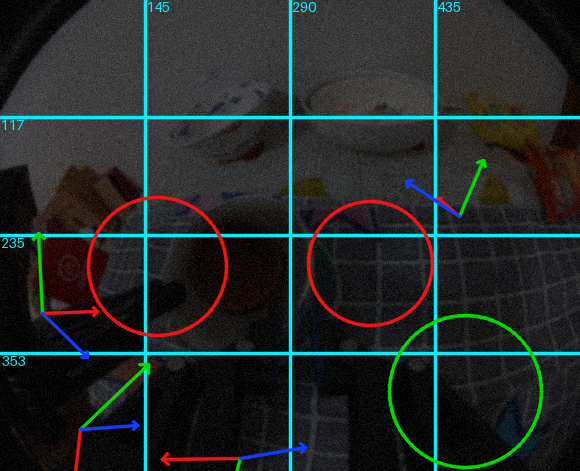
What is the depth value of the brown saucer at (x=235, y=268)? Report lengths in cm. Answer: 16.5
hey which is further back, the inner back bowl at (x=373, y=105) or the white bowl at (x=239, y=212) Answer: inner back bowl
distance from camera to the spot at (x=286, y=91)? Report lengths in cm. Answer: 34.0
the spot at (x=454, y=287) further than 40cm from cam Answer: no
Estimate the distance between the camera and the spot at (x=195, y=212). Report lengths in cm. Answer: 27.7
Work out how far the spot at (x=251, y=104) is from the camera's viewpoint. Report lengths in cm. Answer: 33.9
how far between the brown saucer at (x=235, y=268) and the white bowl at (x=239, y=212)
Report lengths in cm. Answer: 4.6
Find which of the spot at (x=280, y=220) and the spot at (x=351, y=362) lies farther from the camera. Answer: spot at (x=280, y=220)
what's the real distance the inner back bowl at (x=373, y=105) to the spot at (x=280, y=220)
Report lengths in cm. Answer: 28.4
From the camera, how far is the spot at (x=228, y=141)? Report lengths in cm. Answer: 27.4
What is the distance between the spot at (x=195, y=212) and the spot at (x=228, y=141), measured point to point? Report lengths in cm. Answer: 10.7
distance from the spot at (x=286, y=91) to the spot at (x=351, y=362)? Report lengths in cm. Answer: 42.8
